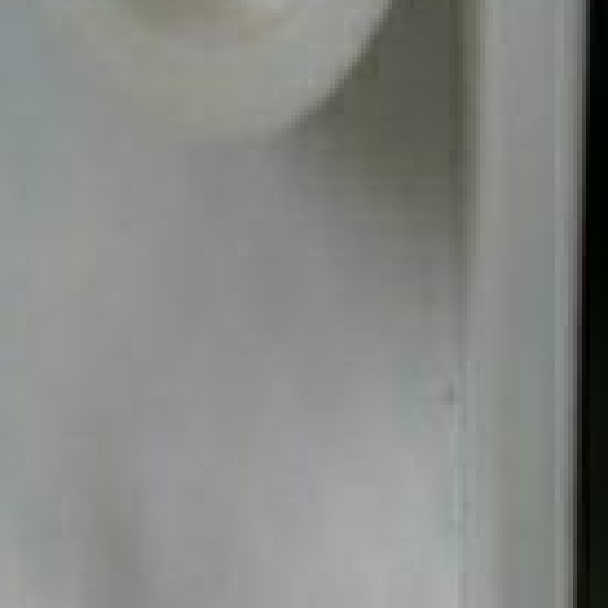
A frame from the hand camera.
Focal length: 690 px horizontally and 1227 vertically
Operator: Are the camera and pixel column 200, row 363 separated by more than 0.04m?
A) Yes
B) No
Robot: A)
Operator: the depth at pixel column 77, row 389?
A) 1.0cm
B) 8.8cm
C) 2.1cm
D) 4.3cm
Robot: B)
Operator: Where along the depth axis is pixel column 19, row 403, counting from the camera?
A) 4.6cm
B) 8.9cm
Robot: B)
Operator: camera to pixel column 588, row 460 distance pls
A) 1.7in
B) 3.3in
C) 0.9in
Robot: B)
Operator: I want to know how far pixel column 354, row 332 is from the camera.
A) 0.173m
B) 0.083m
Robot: B)
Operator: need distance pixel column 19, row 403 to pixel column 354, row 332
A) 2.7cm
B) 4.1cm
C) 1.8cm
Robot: B)
